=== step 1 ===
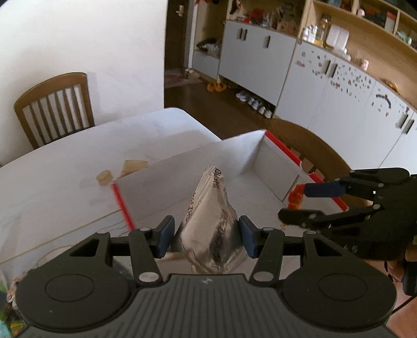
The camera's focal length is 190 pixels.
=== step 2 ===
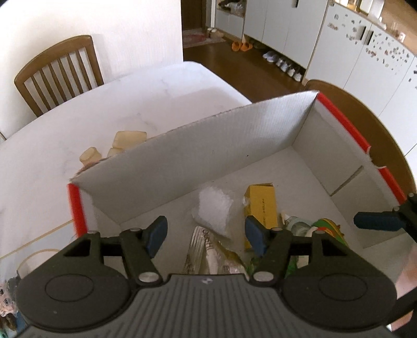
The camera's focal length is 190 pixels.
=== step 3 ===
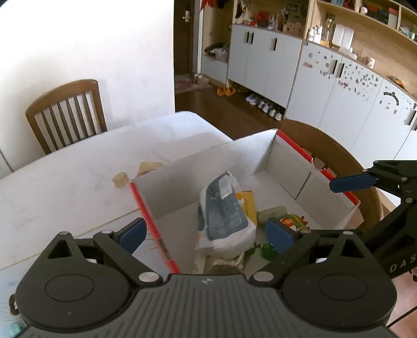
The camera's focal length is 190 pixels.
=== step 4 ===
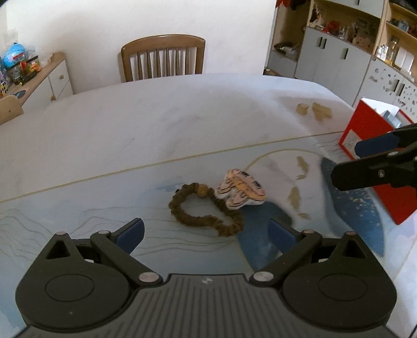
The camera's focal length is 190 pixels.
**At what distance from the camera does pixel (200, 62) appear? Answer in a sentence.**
It's 97.0 centimeters away.

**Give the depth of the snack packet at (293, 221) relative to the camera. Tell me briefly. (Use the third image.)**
Around 26.4 centimeters.

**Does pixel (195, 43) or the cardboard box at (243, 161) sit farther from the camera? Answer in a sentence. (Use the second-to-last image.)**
Pixel (195, 43) sits farther back.

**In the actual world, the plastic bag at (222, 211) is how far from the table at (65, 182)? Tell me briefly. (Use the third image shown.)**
36.6 centimeters or so.

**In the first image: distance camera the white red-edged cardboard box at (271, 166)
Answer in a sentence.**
The white red-edged cardboard box at (271, 166) sits about 36.6 centimeters away.

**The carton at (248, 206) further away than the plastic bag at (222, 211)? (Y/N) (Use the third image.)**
Y.

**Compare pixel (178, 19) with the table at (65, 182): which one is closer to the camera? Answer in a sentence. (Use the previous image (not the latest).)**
The table at (65, 182) sits closer.

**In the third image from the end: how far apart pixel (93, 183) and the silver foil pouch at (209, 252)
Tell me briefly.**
Somewhere around 11.6 centimeters.

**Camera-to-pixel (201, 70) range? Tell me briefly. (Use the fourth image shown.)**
Depth: 100.8 centimeters.

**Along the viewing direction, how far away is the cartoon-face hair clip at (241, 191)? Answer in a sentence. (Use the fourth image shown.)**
I'd say 19.6 centimeters.

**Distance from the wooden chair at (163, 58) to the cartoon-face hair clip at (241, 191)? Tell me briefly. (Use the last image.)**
Estimated: 103.7 centimeters.

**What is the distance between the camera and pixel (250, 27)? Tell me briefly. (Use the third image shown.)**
171.0 centimeters, roughly.

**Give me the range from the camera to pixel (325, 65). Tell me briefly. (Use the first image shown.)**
Close to 126.6 centimeters.

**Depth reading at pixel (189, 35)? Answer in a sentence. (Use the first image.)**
I'd estimate 236.8 centimeters.

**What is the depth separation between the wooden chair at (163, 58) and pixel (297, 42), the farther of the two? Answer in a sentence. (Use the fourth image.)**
Depth difference is 125.4 centimeters.

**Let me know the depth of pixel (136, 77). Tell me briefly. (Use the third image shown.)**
About 105.7 centimeters from the camera.

